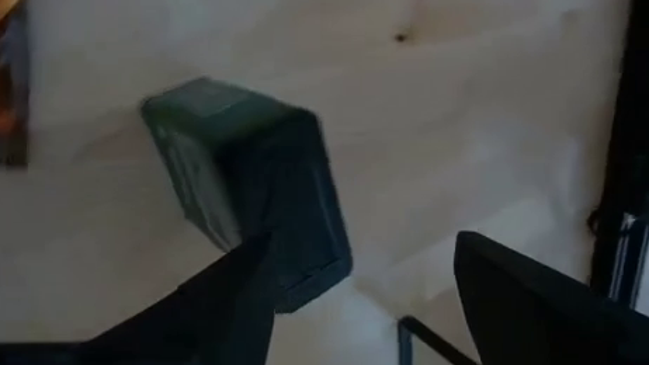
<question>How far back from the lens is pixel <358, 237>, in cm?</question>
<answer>26.1 cm</answer>
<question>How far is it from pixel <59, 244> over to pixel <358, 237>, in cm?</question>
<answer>14.9 cm</answer>
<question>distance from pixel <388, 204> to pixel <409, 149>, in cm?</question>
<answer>3.4 cm</answer>
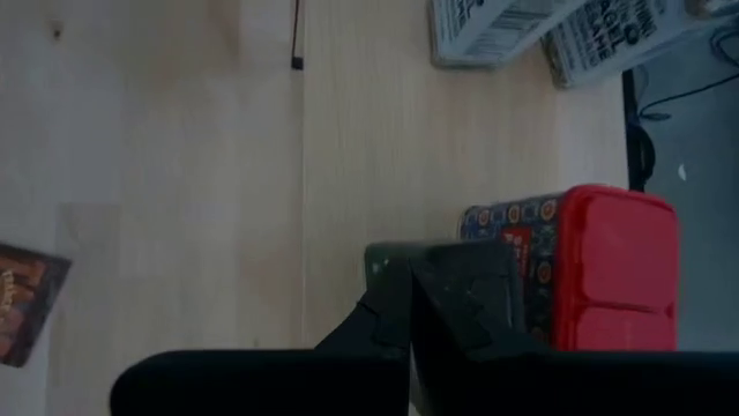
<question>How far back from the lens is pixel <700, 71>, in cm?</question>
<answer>147.9 cm</answer>
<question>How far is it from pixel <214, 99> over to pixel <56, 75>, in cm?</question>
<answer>11.6 cm</answer>
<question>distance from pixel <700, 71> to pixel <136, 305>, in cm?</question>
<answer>200.4 cm</answer>
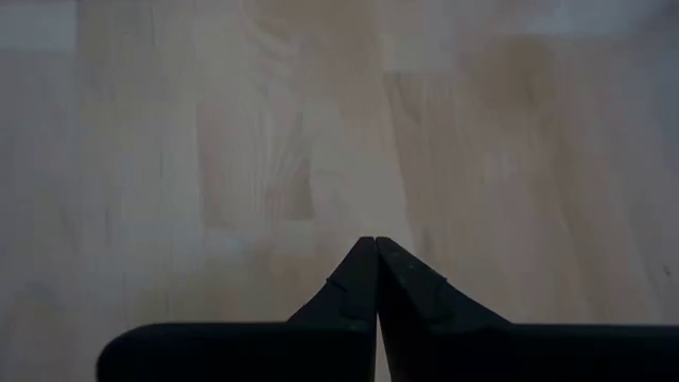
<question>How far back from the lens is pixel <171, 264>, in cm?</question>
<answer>12.7 cm</answer>
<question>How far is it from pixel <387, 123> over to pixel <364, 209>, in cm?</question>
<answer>4.3 cm</answer>
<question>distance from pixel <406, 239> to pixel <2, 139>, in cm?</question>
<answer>15.8 cm</answer>
